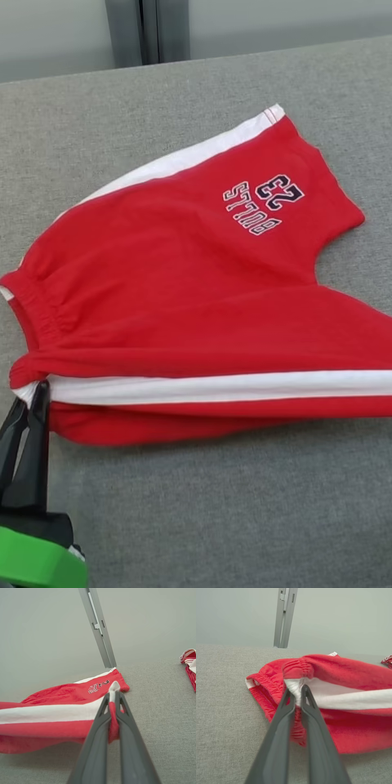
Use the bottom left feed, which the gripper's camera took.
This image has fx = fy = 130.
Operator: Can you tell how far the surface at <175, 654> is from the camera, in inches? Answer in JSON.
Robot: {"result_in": 26.7}
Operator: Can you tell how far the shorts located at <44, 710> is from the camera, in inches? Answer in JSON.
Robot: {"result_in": 5.6}
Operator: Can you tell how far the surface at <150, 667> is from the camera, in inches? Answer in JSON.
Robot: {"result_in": 15.6}
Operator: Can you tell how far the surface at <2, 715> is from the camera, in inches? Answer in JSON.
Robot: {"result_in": 6.6}
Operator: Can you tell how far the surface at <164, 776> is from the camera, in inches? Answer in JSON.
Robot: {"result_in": 6.4}
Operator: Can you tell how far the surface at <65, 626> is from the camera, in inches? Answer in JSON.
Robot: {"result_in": 29.2}
